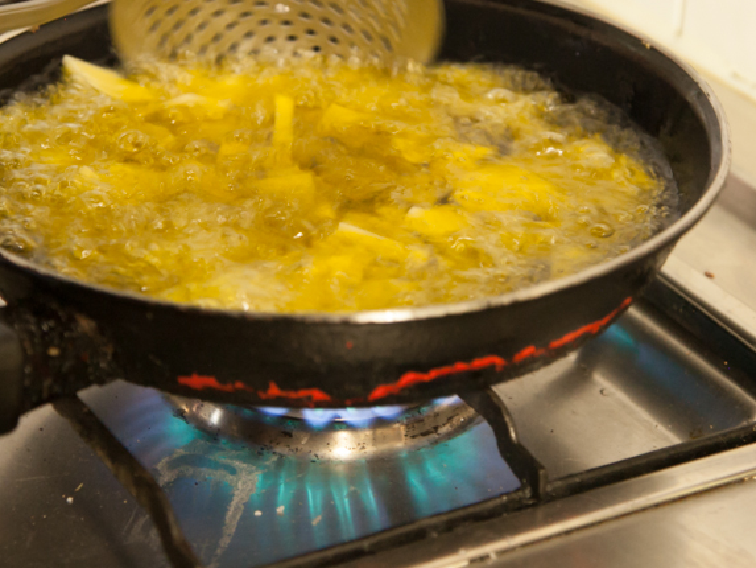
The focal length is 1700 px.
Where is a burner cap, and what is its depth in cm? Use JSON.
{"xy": [331, 427], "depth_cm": 59.9}
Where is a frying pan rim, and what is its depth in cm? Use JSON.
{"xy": [362, 315], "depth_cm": 49.2}
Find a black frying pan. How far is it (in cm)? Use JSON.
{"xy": [239, 346], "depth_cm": 51.2}
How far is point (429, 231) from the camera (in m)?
0.60
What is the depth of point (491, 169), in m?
0.64
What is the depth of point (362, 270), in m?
0.58
